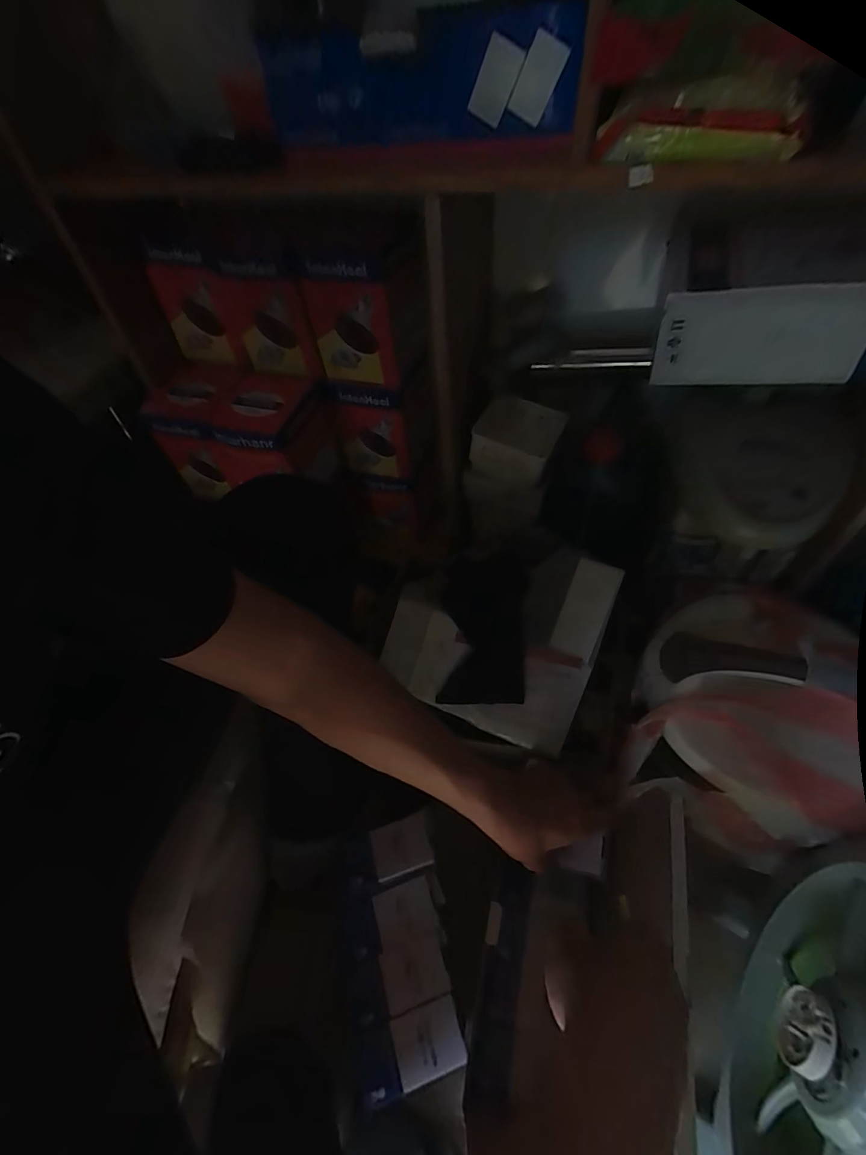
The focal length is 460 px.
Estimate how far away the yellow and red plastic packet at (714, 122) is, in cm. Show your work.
Edges: (601, 125), (806, 121)
Real span ≈ 14.7 cm
Apparent span = √((806 − 601)² + (125 − 121)²) = 205 px
Distance from the camera = focal length × real span / apparent span = 460 × 14.7 / 205 = 33.0 cm
